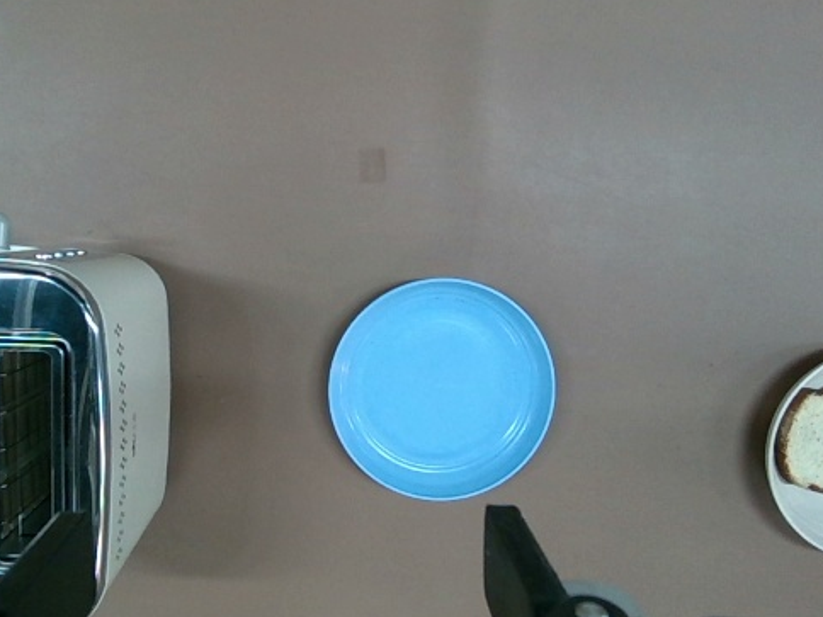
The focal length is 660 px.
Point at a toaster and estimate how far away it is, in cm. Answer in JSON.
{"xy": [51, 333], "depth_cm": 40.8}
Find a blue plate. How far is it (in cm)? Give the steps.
Location: (441, 369)
Edges: (329, 389), (555, 389)
Apparent size = 555 − 329 = 226 px
Physical size ≈ 19.9 cm
Distance = focal length × physical size ÷ apparent size = 660 × 19.9 ÷ 226 = 58.1 cm
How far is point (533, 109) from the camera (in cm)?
58.1
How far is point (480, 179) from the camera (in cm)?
58.5
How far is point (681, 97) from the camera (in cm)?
58.1
